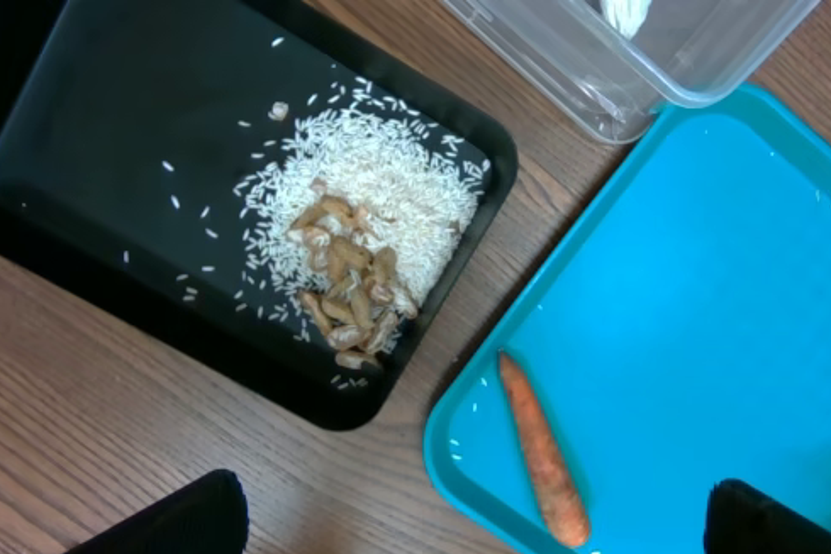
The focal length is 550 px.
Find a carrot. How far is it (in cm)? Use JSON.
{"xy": [565, 517], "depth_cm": 32.3}
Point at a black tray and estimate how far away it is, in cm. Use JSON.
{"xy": [158, 70], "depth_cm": 30.3}
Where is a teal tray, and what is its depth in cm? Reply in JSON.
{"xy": [753, 332], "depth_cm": 34.3}
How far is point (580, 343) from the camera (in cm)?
33.7
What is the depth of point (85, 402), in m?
0.33
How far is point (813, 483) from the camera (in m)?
0.36
